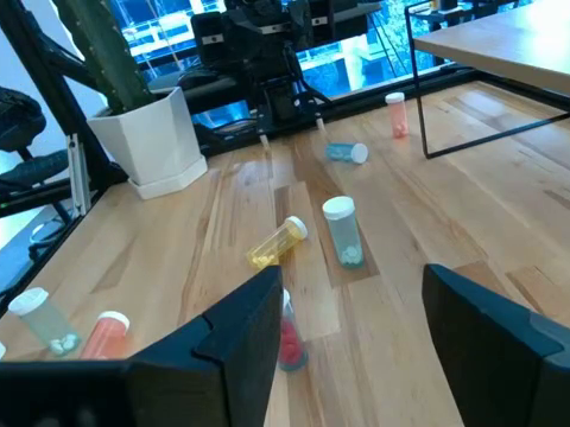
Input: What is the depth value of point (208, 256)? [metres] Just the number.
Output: 0.430
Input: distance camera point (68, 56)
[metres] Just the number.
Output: 0.655
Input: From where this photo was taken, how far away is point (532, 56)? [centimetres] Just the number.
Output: 23.5
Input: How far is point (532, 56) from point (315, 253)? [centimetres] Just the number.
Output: 23.7
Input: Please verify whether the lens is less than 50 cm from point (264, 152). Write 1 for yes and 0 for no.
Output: 0
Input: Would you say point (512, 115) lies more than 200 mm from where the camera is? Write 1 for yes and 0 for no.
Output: 1
